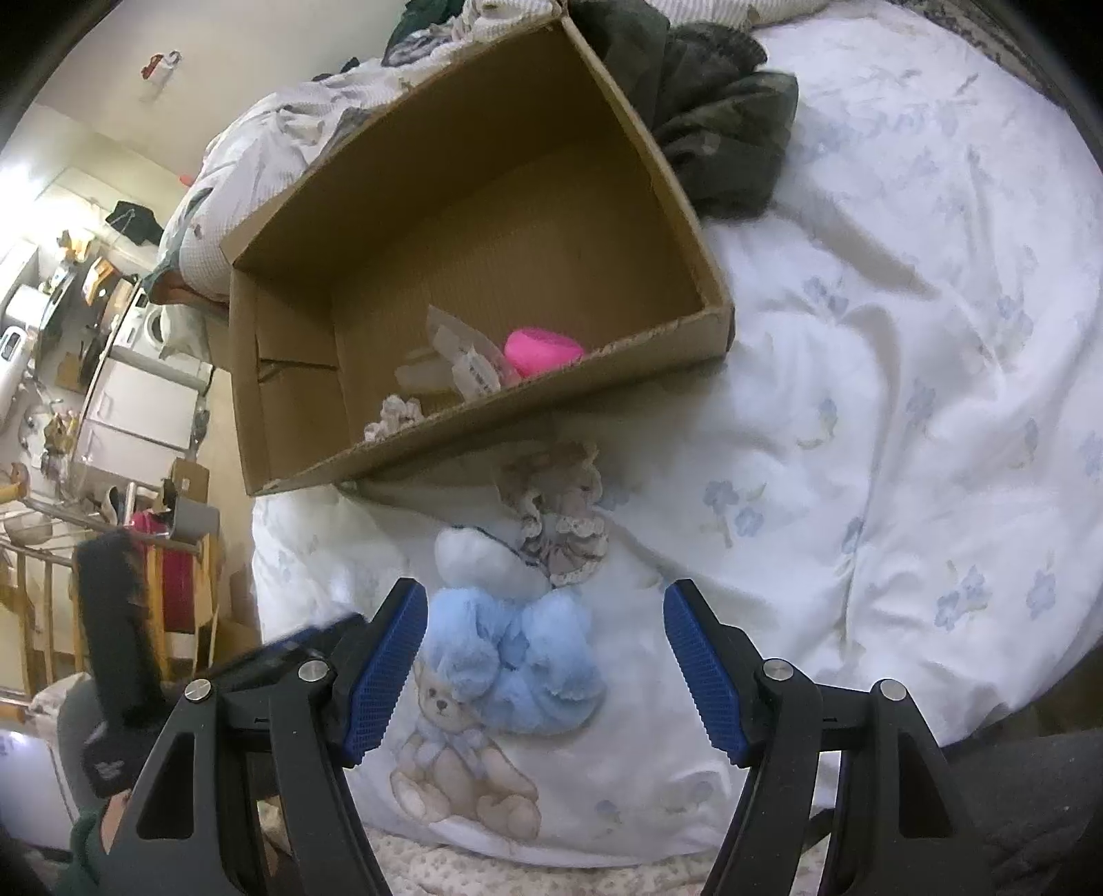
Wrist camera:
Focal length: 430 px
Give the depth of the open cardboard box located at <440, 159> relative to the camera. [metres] 0.207 metres
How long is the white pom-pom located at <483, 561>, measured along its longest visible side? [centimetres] 5.4 centimetres
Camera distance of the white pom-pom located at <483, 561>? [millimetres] 177 millimetres
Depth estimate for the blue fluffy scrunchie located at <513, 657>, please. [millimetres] 177 millimetres
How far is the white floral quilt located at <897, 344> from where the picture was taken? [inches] 5.6 inches
